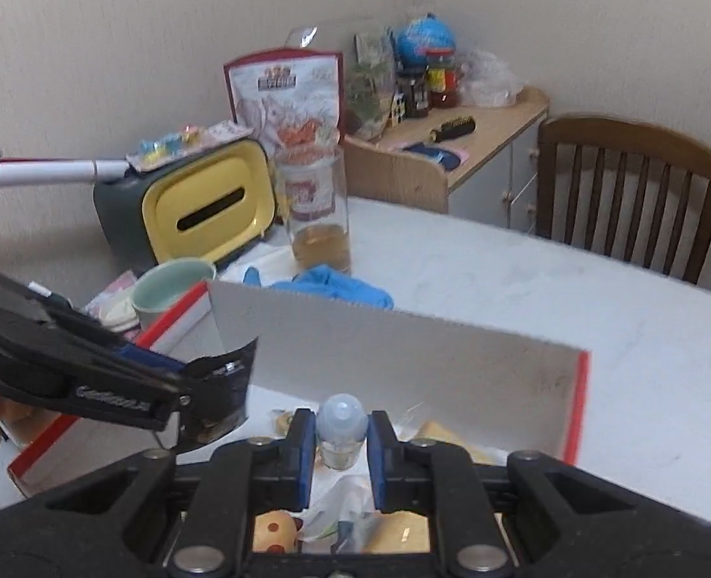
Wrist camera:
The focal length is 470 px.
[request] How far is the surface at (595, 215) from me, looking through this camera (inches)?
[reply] 40.8 in
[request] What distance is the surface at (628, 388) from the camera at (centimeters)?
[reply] 35.2 cm
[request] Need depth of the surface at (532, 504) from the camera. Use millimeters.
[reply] 73 mm
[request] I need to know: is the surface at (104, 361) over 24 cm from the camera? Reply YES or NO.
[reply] NO
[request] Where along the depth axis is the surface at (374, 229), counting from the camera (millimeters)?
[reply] 622 mm
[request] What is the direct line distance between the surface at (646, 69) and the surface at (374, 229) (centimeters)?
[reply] 77.5 cm
